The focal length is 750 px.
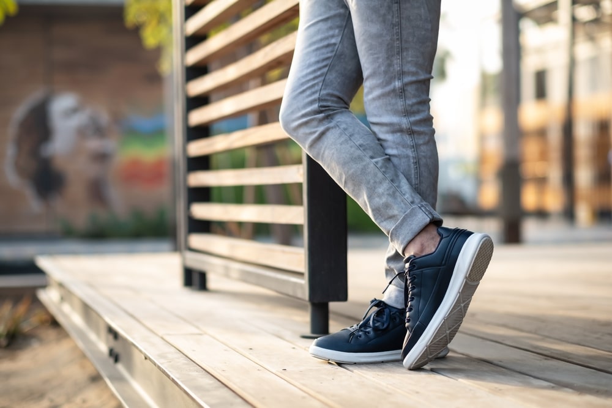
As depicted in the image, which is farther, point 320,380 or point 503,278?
point 503,278

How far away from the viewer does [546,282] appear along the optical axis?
3578mm

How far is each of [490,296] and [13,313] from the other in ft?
11.8

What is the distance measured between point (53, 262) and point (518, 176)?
177 inches

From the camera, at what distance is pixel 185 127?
11.6 feet

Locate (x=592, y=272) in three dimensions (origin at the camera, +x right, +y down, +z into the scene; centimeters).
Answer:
(156, 37, 411)

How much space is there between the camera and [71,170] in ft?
42.6

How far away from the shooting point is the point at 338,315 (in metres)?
2.63

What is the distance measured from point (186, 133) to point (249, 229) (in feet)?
6.55

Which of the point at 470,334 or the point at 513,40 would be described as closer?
the point at 470,334

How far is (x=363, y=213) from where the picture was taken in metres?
11.7

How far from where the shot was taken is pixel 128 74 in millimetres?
13258

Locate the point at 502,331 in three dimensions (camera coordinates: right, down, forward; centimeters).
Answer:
(58, 38, 224)

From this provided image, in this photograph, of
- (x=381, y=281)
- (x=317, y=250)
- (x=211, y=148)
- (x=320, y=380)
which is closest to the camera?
(x=320, y=380)

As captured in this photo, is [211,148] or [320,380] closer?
[320,380]

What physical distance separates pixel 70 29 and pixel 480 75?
696cm

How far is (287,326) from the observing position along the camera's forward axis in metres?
2.40

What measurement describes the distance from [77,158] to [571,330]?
38.8 ft

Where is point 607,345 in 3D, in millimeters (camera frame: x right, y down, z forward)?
(798, 374, 1996)

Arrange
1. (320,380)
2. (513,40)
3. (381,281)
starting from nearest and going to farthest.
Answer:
1. (320,380)
2. (381,281)
3. (513,40)

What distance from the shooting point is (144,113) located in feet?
43.7

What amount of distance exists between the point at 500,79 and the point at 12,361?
533 cm

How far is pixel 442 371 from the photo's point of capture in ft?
5.53
